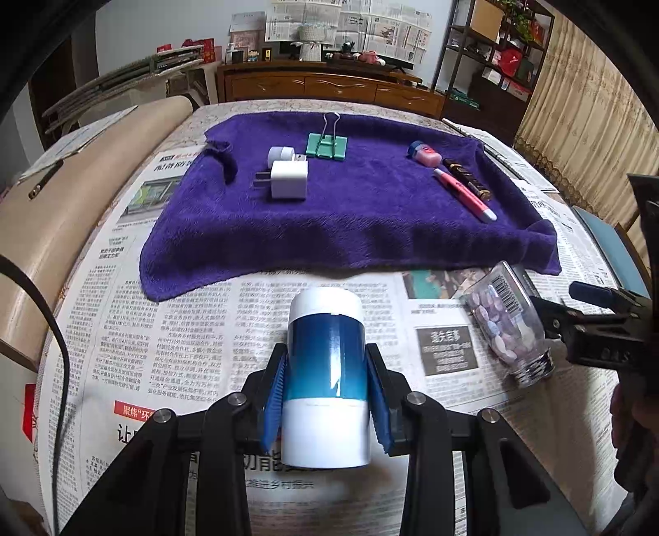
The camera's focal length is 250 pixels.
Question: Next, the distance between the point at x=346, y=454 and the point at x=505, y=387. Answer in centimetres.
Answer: I'd say 12.2 cm.

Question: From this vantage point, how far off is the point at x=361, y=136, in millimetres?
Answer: Close to 276 mm.

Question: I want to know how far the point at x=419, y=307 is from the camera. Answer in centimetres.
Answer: Maybe 15.5 cm.

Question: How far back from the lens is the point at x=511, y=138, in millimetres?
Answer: Somewhere near 1822 mm.

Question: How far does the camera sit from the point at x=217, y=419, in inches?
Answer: Around 2.5 in.

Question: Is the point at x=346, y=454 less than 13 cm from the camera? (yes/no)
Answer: Yes

